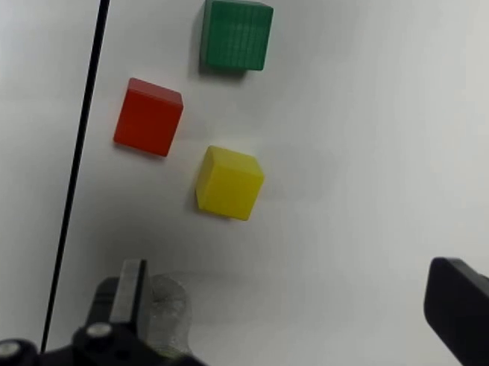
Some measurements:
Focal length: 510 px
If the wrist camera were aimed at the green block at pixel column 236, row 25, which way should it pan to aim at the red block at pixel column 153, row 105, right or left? left
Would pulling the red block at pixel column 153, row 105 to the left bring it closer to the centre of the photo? no
